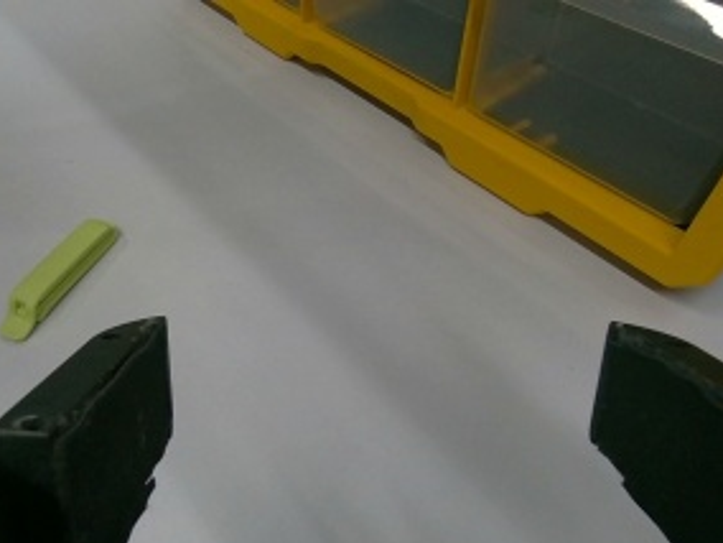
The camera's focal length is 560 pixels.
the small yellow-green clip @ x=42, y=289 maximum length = 6.5 cm.
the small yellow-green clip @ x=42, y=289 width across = 1.7 cm.
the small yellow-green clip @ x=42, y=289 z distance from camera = 22.7 cm.
